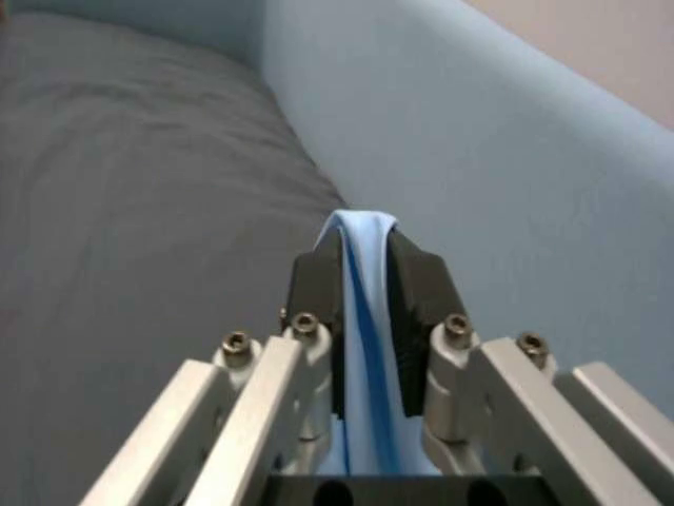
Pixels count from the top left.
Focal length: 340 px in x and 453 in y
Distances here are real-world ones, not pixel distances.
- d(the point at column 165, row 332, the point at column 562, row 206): 50.8 centimetres.
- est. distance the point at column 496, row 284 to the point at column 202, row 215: 44.8 centimetres.
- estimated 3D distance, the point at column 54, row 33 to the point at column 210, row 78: 31.0 centimetres.
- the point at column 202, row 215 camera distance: 49.8 centimetres.
